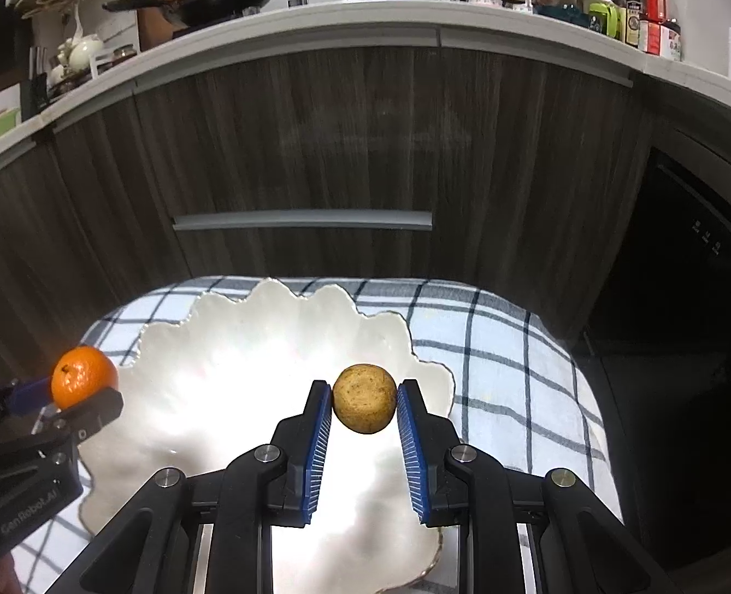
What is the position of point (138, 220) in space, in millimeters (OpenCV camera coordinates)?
(-570, -193, 690)

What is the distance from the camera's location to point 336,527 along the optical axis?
0.194 meters

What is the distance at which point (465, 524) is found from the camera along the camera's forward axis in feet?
0.198

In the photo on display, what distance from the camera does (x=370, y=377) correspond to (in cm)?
11.9

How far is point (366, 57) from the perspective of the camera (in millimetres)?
432

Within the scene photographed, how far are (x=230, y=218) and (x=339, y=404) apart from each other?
0.653 metres

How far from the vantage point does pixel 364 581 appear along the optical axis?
142mm

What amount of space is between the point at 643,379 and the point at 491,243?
41.1 cm

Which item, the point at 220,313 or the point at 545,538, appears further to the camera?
the point at 220,313

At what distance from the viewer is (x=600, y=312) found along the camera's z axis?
621 millimetres

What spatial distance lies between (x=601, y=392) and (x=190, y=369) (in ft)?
2.502

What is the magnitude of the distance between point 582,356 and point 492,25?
2.395 ft

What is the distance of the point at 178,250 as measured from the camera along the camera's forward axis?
743mm

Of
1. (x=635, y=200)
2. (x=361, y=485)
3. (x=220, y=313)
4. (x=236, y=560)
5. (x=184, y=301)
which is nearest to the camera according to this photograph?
(x=236, y=560)

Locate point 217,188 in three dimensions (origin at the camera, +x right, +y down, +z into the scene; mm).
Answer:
(-306, -224, 622)

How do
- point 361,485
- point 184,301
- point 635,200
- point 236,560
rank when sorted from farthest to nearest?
point 635,200, point 184,301, point 361,485, point 236,560

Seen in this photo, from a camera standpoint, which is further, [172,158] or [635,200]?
[172,158]

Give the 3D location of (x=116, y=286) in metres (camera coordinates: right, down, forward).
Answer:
(-0.802, -0.037, 0.869)

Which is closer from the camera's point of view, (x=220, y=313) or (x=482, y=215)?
(x=220, y=313)

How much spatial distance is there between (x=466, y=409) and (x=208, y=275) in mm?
728

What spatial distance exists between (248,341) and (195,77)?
0.513m

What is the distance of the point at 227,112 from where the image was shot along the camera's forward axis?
1.676 feet

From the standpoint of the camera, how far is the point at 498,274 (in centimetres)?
68.5
